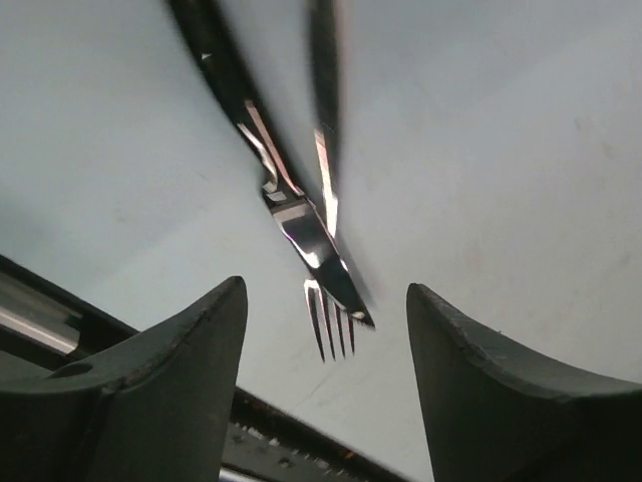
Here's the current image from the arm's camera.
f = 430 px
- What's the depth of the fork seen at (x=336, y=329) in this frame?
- 0.269 m.
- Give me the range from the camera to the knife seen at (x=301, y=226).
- 0.207 m.
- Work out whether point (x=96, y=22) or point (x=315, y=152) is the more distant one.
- Point (x=315, y=152).
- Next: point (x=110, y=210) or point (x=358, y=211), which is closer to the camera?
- Point (x=110, y=210).
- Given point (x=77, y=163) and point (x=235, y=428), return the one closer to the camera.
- Point (x=77, y=163).
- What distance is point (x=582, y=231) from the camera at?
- 0.278 m.
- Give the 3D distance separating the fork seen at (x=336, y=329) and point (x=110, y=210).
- 0.149 m.
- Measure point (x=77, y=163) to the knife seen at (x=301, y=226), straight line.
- 0.096 m.
